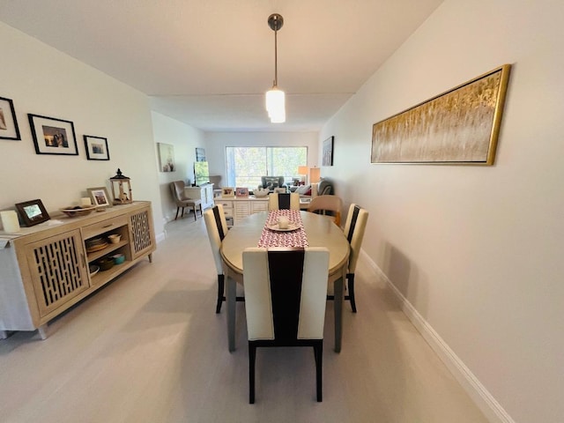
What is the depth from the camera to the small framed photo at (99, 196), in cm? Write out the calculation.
Edges: (86, 189), (110, 204)
True size parallel to the image plane ≈ 31.5 cm
Size in the image = √((110 − 86)² + (204 − 189)²) = 28 px
Focal length ≈ 230 px
Distance from the camera = focal length × true size ÷ size in the image = 230 × 31.5 ÷ 28 = 258.8 cm
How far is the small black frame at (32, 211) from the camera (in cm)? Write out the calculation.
Edges: (18, 219), (47, 211)
True size parallel to the image plane ≈ 24.3 cm
Size in the image = √((47 − 18)² + (219 − 211)²) = 30 px
Distance from the camera = focal length × true size ÷ size in the image = 230 × 24.3 ÷ 30 = 186.3 cm
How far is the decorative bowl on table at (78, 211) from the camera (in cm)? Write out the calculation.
Edges: (62, 213), (95, 209)
True size parallel to the image plane ≈ 31.5 cm
Size in the image = √((95 − 62)² + (213 − 209)²) = 33 px
Distance from the camera = focal length × true size ÷ size in the image = 230 × 31.5 ÷ 33 = 219.5 cm
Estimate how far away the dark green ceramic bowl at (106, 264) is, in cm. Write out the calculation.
Edges: (97, 265), (113, 258)
True size parallel to the image plane ≈ 19.1 cm
Size in the image = √((113 − 97)² + (265 − 258)²) = 17 px
Distance from the camera = focal length × true size ÷ size in the image = 230 × 19.1 ÷ 17 = 258.4 cm
